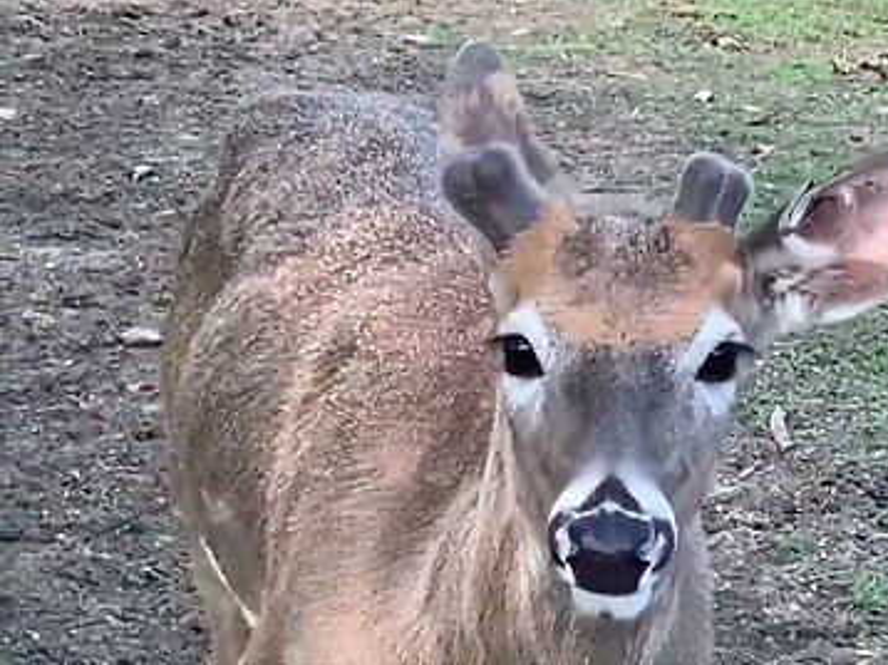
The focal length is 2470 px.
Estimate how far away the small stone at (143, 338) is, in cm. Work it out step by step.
Edges: (117, 336), (162, 336)
Physical span ~ 13.2 cm
Apparent span = 162 - 117 = 45 px
Distance from the camera = focal length * physical span / apparent span = 2470 * 13.2 / 45 = 724.5 cm
